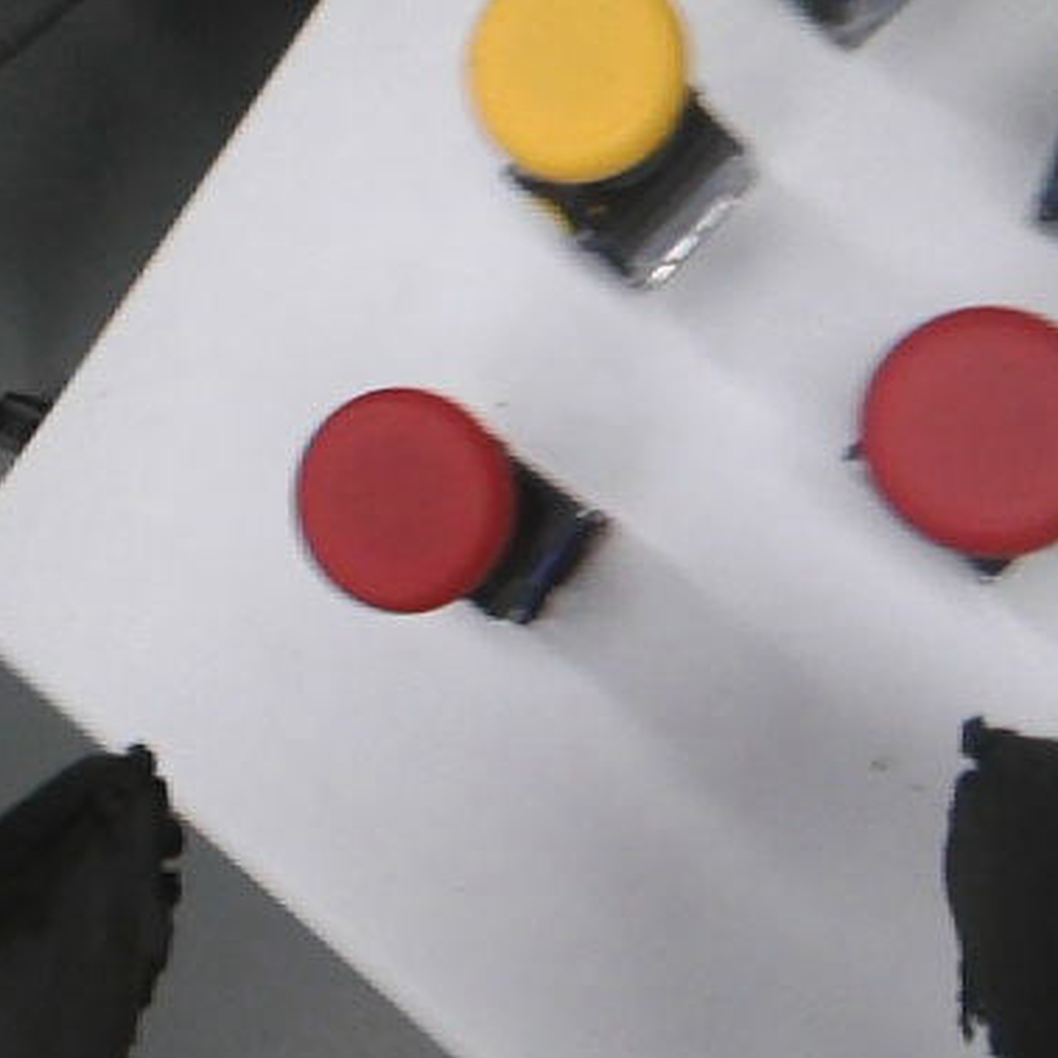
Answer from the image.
### I'm about to grab the red button at (x=407, y=485). How wide is it? Report lengths in centimeters. Return JSON.
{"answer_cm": 3.7}

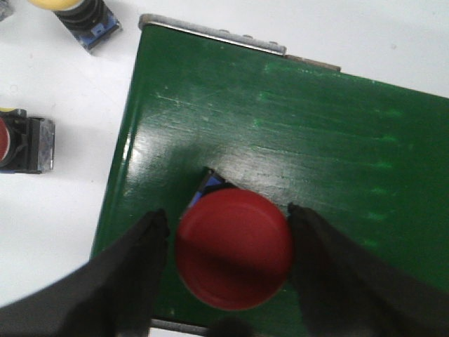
### I'm about to grab the red-capped button at (x=234, y=246). How wide is it? Report lengths in centimeters. Return JSON.
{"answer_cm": 3.8}

